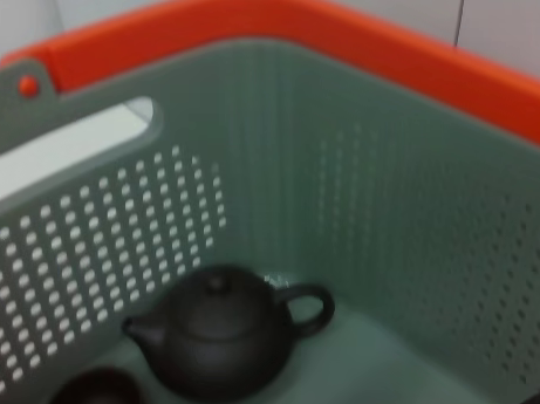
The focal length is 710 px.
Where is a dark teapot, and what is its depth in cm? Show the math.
Location: (220, 347)
Edges: (158, 379), (285, 288)
Size in the image = √((285 - 158)² + (379 - 288)²) = 156 px
Physical size ≈ 8.3 cm
Depth = focal length × physical size / size in the image = 710 × 8.3 / 156 = 37.8 cm
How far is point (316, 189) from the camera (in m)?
0.40
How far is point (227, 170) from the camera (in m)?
0.40
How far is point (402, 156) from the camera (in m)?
0.34
